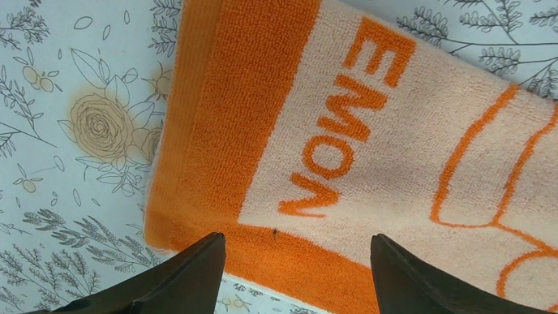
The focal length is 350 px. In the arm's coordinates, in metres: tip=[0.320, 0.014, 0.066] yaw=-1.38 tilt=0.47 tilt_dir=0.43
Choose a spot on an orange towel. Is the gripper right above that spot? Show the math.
Orange towel: at (343, 139)
Where the gripper would land: (309, 196)
Error right in the picture ≈ 0.017 m
Error up in the picture ≈ 0.032 m
Picture right, in the arm's axes = (cos(yaw), sin(yaw)) = (cos(-1.38), sin(-1.38)) = (0.190, -0.982)
Picture up, in the arm's axes = (-sin(yaw), cos(yaw)) = (0.982, 0.190)
Move = error right × picture right + error up × picture up = 0.017 × (0.190, -0.982) + 0.032 × (0.982, 0.190) = (0.035, -0.011) m
Target = tip + move = (0.320, 0.014) + (0.035, -0.011) = (0.355, 0.003) m
Distance to move = √(0.035² + (-0.011)²) = 0.037 m
Lined up (within 0.02 m)? 0.037 ≥ 0.02, so no
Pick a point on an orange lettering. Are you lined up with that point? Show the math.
Orange lettering: at (388, 40)
Where the gripper would land: (309, 196)
Error right in the picture ≈ 0.036 m
Error up in the picture ≈ 0.079 m
Picture right, in the arm's axes = (cos(yaw), sin(yaw)) = (cos(-1.38), sin(-1.38)) = (0.190, -0.982)
Picture up, in the arm's axes = (-sin(yaw), cos(yaw)) = (0.982, 0.190)
Move = error right × picture right + error up × picture up = 0.036 × (0.190, -0.982) + 0.079 × (0.982, 0.190) = (0.084, -0.020) m
Target = tip + move = (0.320, 0.014) + (0.084, -0.020) = (0.404, -0.006) m
Distance to move = √(0.084² + (-0.020)²) = 0.086 m
Lined up (within 0.02 m)? 0.086 ≥ 0.02, so no
